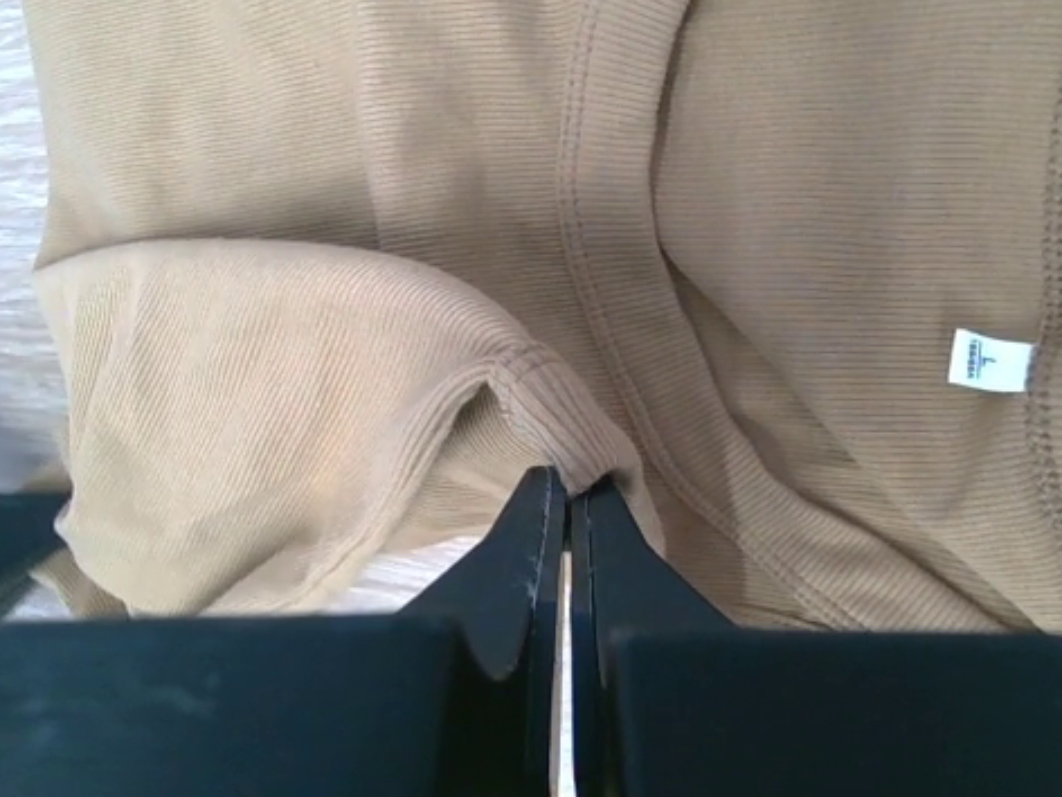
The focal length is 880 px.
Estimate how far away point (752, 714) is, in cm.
3.3
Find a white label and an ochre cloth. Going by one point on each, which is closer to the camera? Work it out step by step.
White label: at (995, 365), depth: about 16.8 cm
Ochre cloth: at (475, 163), depth: about 20.4 cm
Depths: 16.8 < 20.4
Answer: white label
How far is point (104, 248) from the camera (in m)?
0.243
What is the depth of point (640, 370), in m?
0.198
